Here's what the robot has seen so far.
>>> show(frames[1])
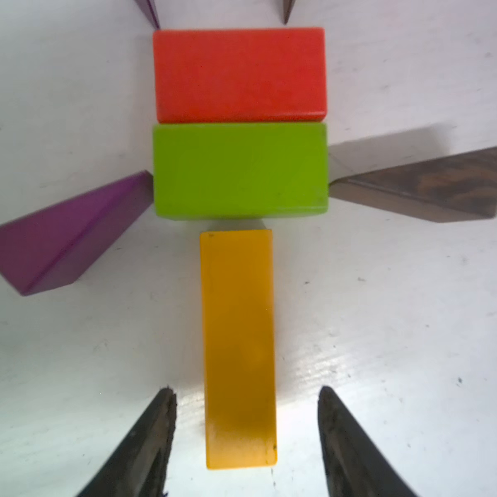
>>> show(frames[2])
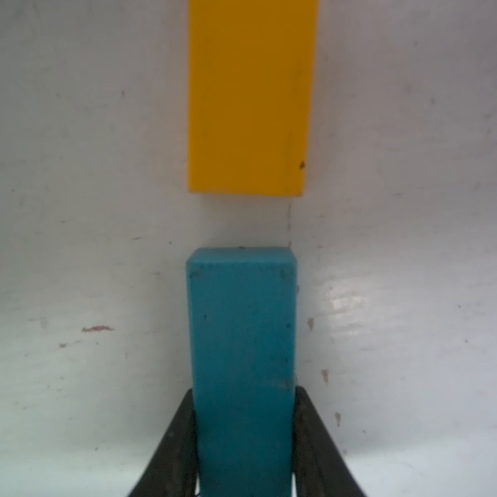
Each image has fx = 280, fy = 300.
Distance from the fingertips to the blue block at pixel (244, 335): 3.4 cm.
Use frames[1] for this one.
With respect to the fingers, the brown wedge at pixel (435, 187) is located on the right.
